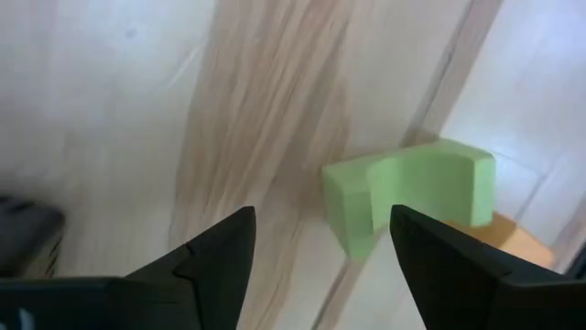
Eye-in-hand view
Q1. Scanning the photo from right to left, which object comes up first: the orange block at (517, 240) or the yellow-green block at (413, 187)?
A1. the orange block

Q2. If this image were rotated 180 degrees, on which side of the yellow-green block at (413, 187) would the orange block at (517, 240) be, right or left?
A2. left

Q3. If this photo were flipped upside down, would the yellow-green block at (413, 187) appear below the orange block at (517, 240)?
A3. yes

